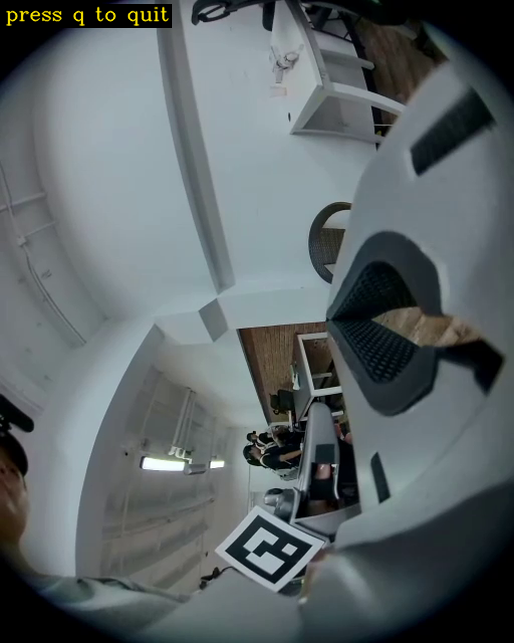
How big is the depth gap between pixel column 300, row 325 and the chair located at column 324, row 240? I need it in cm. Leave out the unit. 75
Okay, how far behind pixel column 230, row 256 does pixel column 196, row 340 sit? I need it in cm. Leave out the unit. 21
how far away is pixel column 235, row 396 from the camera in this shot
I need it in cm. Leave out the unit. 295
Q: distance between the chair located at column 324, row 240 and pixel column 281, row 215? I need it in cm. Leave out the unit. 37
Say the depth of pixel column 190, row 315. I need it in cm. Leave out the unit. 122
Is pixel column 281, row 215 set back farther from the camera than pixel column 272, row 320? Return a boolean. false
